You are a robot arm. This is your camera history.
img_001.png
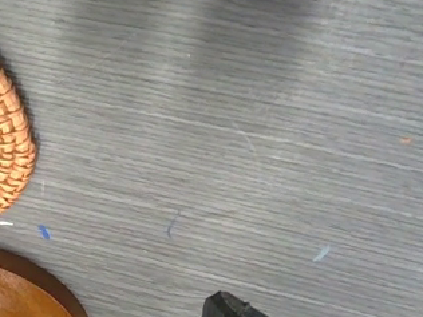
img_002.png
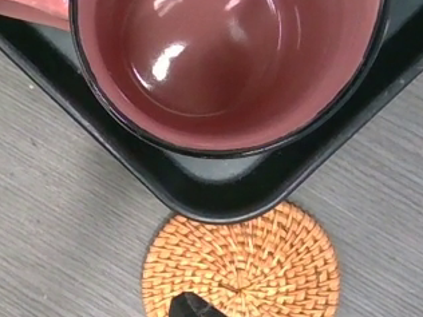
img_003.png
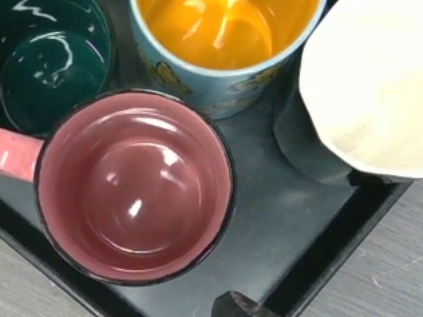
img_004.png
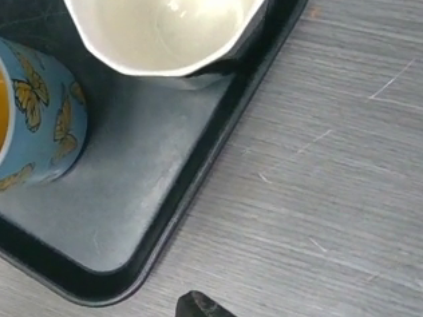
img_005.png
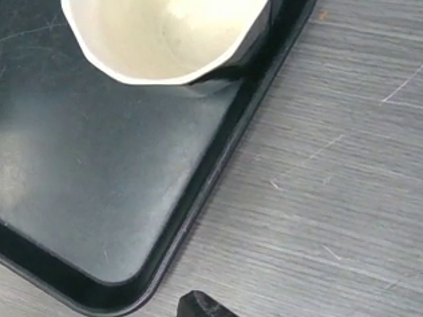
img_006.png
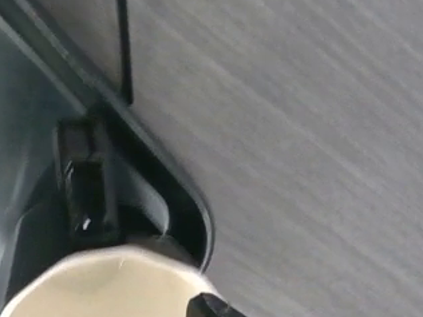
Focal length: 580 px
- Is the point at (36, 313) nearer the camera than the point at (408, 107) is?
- Yep.
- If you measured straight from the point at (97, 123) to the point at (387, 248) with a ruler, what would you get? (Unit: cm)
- Around 20.9 centimetres.
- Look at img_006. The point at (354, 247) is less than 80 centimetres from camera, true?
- Yep.
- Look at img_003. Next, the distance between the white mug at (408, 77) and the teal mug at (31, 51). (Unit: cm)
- Around 21.1 centimetres.
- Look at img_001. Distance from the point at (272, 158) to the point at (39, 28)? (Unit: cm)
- Around 9.6 centimetres.
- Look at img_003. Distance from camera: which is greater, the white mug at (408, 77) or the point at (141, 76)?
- The point at (141, 76).
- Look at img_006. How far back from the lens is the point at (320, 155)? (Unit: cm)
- Around 31.7 centimetres.
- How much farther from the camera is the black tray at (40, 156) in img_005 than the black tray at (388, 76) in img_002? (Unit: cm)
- 8.3 centimetres.
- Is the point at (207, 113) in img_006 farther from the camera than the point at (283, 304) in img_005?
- Nope.
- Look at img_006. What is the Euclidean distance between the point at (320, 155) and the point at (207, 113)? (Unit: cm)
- Around 6.4 centimetres.
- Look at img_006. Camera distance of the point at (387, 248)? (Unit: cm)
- Around 34.5 centimetres.
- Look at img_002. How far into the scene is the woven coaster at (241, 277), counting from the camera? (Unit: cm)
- Around 29.9 centimetres.
